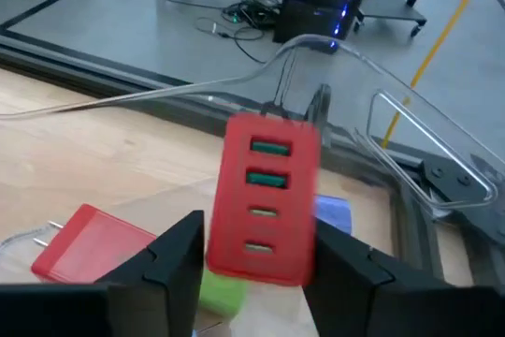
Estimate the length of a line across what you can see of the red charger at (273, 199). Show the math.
Real size ≈ 2.7 cm
Endpoints: (216, 192), (314, 205)
Apparent size = √((314 − 216)² + (205 − 192)²) = 99 px
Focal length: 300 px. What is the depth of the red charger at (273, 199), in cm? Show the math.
Distance = focal length × real size / apparent size = 300 × 2.7 / 99 = 8.2 cm
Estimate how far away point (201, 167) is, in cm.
24.4
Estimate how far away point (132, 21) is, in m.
2.082
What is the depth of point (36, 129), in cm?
25.1
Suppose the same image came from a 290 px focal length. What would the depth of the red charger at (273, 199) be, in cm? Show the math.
Distance = focal length × real size / apparent size = 290 × 2.7 / 99 = 7.9 cm
